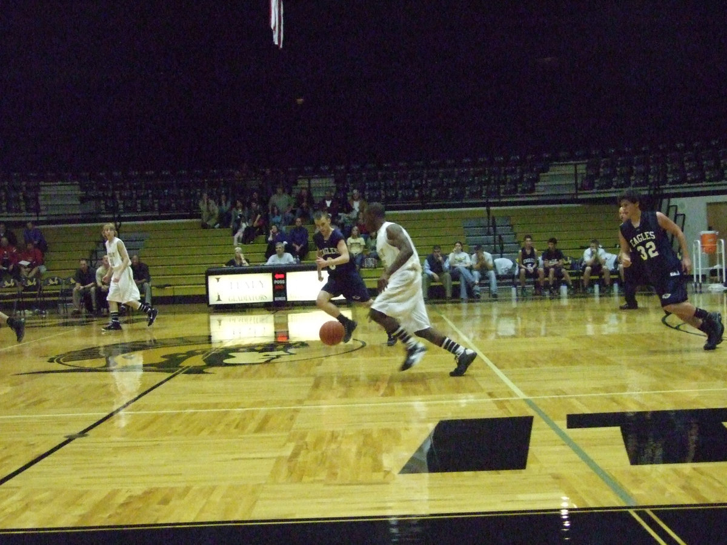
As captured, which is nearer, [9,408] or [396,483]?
[396,483]

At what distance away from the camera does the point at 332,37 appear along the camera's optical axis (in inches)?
722

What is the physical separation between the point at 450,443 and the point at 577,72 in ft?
65.2

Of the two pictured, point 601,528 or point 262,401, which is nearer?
point 601,528

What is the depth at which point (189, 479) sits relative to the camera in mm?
3145

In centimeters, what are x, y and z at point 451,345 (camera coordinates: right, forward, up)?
(70, 571, -58)

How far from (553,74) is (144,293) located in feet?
44.3

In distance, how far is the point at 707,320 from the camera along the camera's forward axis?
21.1ft

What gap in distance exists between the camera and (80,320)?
1352 centimetres

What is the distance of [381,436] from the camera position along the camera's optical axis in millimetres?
3773

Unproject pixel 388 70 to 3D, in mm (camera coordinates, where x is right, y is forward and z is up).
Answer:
(714, 20938, 5879)

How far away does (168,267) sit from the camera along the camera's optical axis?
18859mm

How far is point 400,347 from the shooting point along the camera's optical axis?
7570mm

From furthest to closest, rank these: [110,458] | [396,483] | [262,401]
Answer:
[262,401], [110,458], [396,483]

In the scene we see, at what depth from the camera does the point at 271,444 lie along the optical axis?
12.2ft

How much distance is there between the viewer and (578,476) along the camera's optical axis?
9.66 ft

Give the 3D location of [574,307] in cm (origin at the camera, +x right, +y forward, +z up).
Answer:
(354, 1208, -59)

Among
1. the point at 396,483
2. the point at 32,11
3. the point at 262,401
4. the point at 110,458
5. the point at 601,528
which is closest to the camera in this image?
the point at 601,528

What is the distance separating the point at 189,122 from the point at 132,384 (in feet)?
60.6

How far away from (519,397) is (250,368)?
2706mm

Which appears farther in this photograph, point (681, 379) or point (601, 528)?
point (681, 379)

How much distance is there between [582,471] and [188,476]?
1.70m

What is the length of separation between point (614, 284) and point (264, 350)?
1083 centimetres
